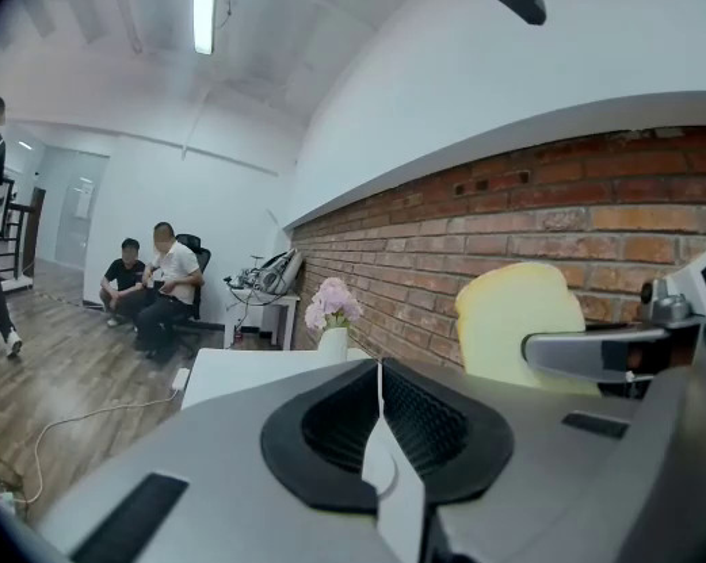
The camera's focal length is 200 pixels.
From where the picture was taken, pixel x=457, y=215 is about 532 millimeters away.
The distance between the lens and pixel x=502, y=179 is 408 millimeters.
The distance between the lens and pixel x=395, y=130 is 619 millimeters.
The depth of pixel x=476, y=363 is 148 millimeters.
